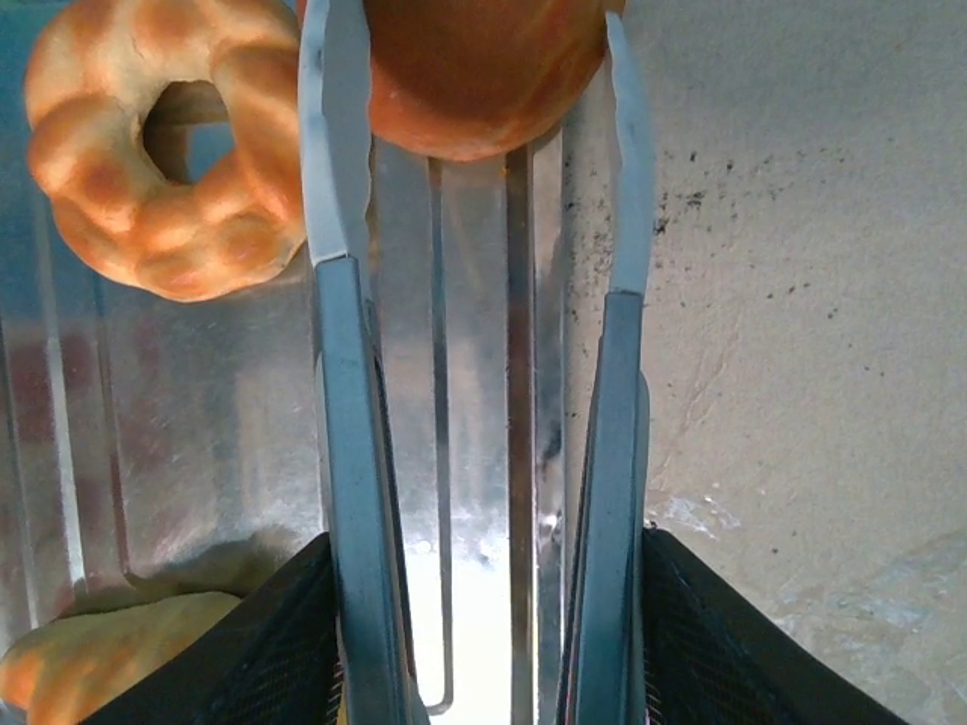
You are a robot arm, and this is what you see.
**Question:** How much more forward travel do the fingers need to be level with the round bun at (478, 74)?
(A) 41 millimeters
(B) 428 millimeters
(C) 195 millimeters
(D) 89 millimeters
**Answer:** (D) 89 millimeters

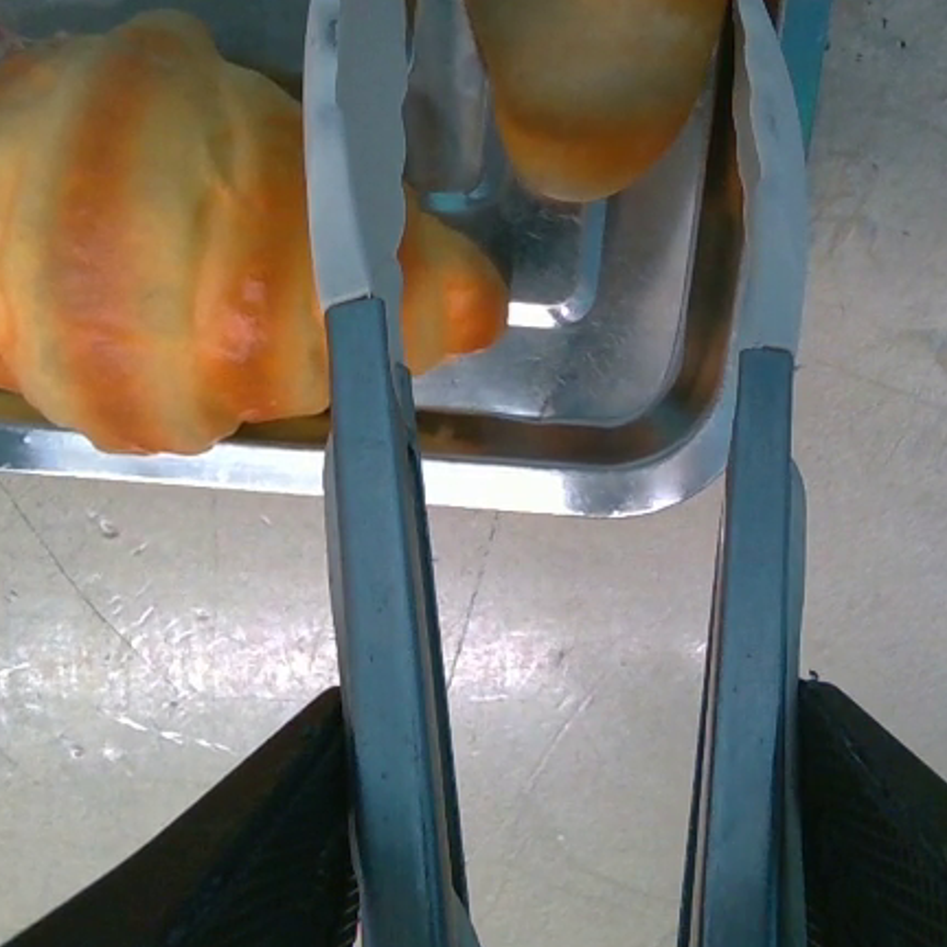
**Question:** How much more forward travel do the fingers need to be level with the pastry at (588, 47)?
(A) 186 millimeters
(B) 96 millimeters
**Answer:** (B) 96 millimeters

